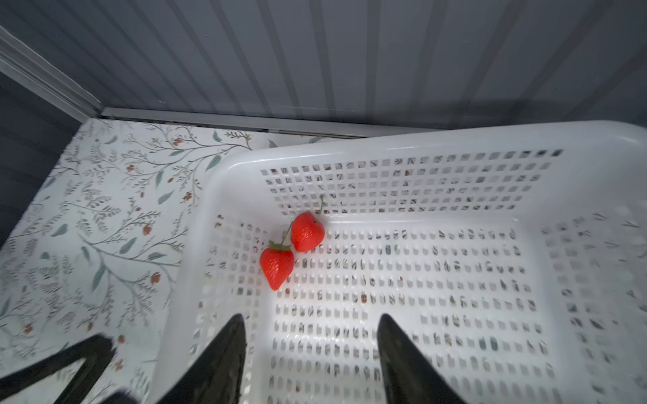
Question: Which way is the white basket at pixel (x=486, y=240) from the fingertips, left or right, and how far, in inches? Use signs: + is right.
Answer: 7.0

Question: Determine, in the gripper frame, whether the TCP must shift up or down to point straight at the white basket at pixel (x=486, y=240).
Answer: down

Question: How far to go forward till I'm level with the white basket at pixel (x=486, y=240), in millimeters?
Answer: 131

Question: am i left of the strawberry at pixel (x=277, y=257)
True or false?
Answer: False.

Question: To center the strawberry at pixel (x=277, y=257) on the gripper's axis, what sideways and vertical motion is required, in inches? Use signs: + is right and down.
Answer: (-1.6, 2.8)

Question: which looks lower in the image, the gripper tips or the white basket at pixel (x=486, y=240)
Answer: The gripper tips.

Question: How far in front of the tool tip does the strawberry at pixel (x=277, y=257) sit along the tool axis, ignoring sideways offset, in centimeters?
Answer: 12.5

